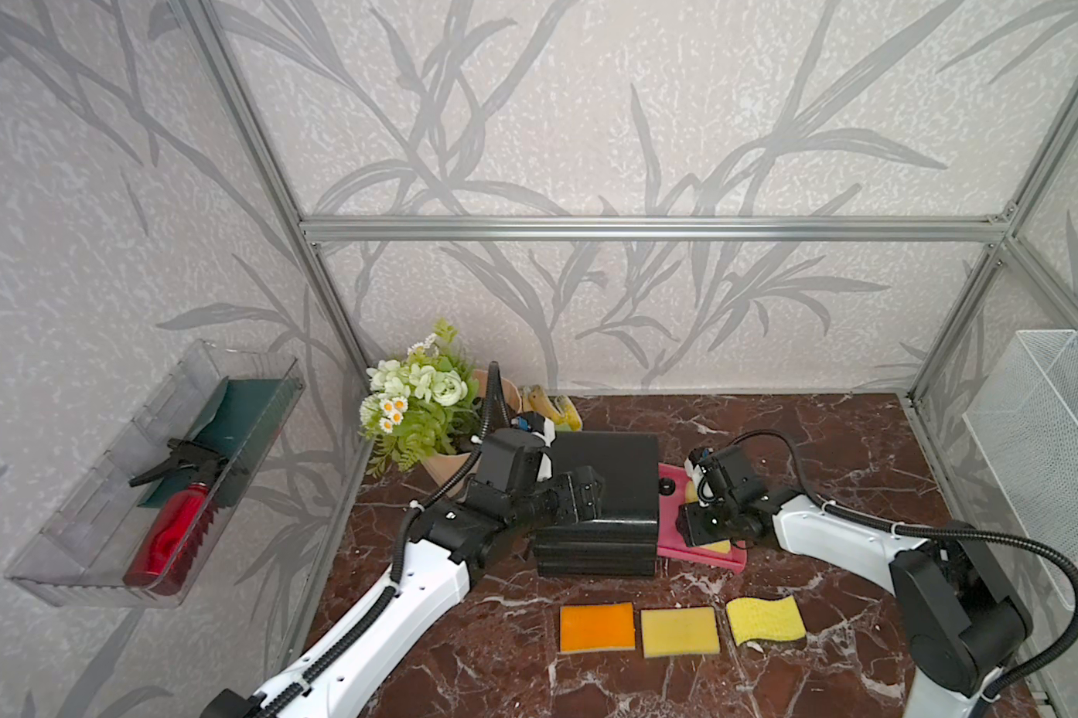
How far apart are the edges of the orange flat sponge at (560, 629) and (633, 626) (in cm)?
11.4
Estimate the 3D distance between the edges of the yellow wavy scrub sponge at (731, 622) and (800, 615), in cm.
11.0
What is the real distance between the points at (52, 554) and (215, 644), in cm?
28.3
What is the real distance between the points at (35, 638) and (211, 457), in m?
0.228
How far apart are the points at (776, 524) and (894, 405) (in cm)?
69.9
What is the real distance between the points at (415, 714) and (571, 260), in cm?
78.1
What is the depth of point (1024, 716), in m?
0.822
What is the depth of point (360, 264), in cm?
102.8
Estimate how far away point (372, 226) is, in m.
0.949
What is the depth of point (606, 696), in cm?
83.8
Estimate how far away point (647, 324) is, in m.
1.143
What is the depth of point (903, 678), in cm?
85.5
